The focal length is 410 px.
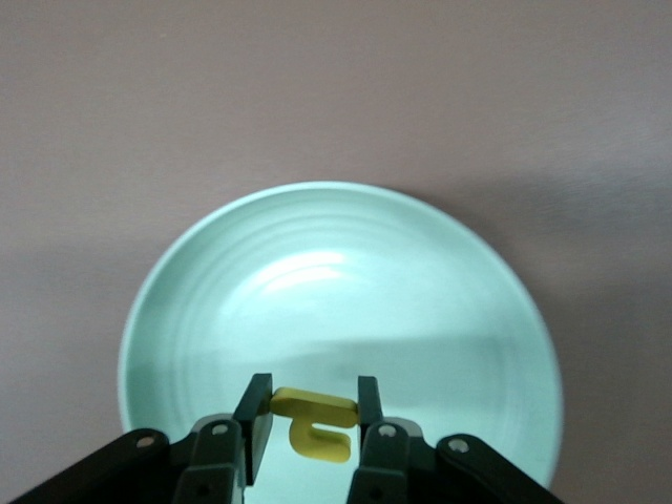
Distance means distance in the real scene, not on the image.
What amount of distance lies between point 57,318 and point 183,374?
85 millimetres

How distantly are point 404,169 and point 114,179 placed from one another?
0.151 m

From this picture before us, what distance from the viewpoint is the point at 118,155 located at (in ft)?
0.698

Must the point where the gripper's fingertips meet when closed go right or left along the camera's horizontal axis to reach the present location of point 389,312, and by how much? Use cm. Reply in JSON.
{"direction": "right", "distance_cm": 3.4}

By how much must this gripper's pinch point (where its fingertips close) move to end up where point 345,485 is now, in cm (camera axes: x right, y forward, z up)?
(1.4, 4.1, -5.4)

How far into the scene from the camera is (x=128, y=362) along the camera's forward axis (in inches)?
7.62

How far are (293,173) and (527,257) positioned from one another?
4.67 inches

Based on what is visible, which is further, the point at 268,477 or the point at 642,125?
the point at 268,477

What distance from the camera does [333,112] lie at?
195mm

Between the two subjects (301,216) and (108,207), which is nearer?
(301,216)

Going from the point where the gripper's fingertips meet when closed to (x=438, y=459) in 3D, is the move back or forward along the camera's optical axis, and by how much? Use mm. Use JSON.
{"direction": "back", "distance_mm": 56}

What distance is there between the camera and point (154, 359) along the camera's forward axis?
0.201 metres

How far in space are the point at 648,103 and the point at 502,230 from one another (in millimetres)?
82

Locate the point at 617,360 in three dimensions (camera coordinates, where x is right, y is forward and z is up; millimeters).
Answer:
(130, 188, -49)

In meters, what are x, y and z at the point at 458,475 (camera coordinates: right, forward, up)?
(0.030, 0.100, -0.054)

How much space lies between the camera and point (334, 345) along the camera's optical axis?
0.658 feet

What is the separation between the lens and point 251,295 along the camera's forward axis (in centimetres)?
20.4

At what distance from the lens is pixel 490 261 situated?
166 millimetres

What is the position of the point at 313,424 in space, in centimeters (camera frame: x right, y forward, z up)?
(-1.0, 15.6, -6.5)

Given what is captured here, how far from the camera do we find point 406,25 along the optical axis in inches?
7.37

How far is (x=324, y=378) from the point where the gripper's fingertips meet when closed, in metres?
0.039

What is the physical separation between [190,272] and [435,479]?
0.142m

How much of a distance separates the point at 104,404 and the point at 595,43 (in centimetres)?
30.7

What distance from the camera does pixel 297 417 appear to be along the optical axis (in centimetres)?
15.0

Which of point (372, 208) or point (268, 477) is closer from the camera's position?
point (372, 208)
